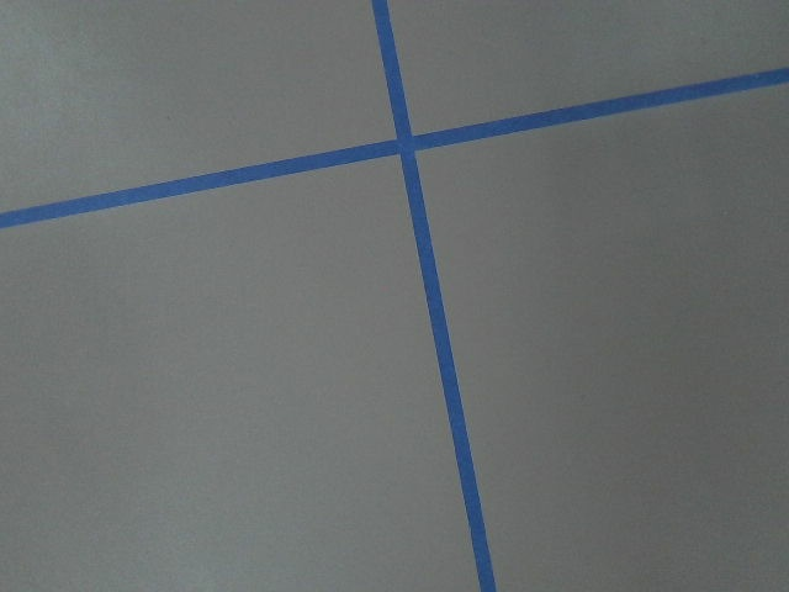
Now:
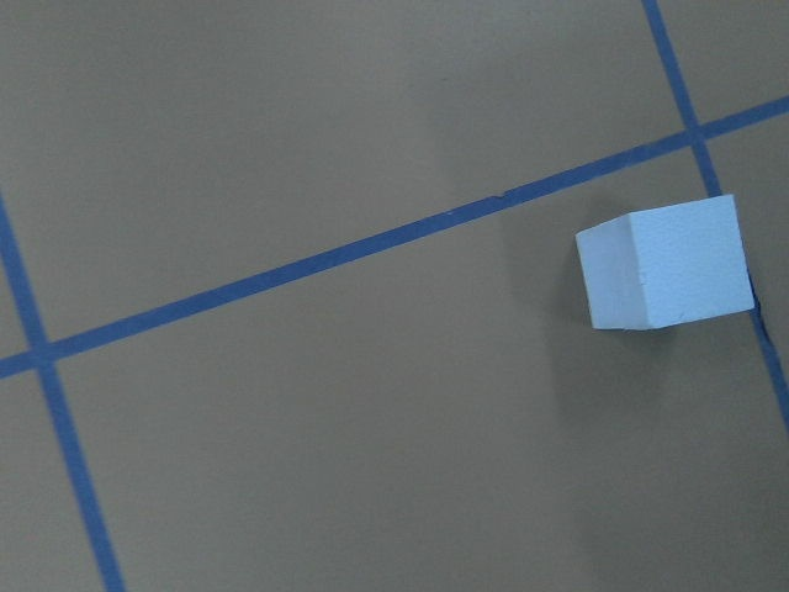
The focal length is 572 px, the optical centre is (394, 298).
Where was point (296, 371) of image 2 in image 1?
[602, 193]
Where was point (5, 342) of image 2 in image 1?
[375, 131]
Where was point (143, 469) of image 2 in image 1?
[467, 251]
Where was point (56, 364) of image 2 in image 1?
[416, 153]
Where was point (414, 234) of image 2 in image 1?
[723, 90]
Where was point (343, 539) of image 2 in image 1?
[620, 341]
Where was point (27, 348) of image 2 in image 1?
[395, 137]
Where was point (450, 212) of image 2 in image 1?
[758, 75]
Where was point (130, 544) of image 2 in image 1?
[447, 310]
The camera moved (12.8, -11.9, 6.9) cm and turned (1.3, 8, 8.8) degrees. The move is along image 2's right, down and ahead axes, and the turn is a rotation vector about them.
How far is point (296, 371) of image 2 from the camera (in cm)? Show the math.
Match in image 1: (602, 193)
Lens distortion: small
Without the rotation = (602, 193) rotated by (-1.3, -8, -8.8) degrees = (499, 187)
Shift in x = 499 - 296 = 203 px
Pixels from centre = 499 - 394 = 105 px
Depth = (focal length * move right - pixels from centre * move ahead) / shift = (572 * 12.8 - 105 * 6.9) / 203 = (7321.6 - 724.5) / 203 = 6597.1 / 203 = 32.5 cm
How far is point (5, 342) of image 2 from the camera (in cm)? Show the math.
Match in image 1: (375, 131)
Lens distortion: small
Without the rotation = (375, 131) rotated by (-1.3, -8, -8.8) degrees = (270, 153)
Shift in x = 270 - 5 = 265 px
Pixels from centre = 270 - 394 = -124 px
Depth = (focal length * move right - pixels from centre * move ahead) / shift = (572 * 12.8 - (-124) * 6.9) / 265 = (7321.6 - (-855.6)) / 265 = 8177.2 / 265 = 30.9 cm
